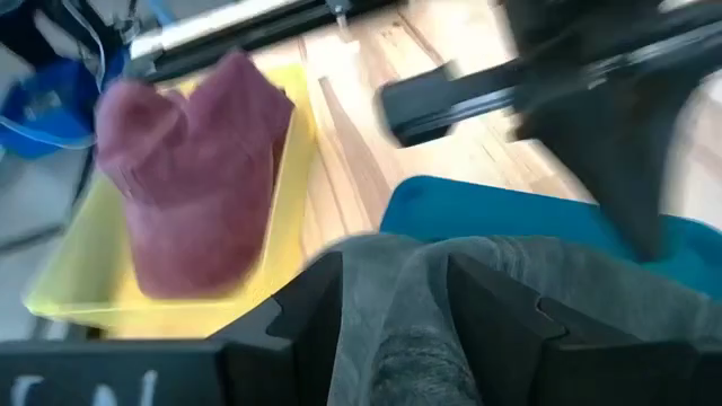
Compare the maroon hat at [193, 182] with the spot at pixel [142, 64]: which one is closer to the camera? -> maroon hat at [193, 182]
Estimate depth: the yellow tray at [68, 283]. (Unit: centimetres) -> 28.4
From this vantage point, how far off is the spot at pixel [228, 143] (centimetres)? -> 29.5
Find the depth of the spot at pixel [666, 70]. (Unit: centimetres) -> 13.2
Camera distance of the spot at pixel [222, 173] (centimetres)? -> 29.4
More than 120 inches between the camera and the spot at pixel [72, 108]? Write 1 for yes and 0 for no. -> 0
